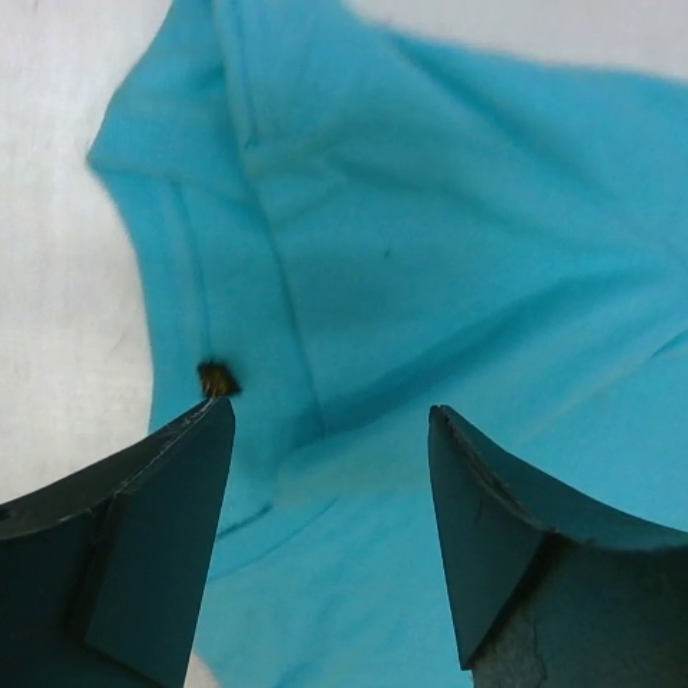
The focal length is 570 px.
Is the turquoise cloth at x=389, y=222 still farther away than 6 cm along the line the tool tip is pointing? True or false?
true
Check whether the turquoise cloth lies right of the TCP. True or false?
true
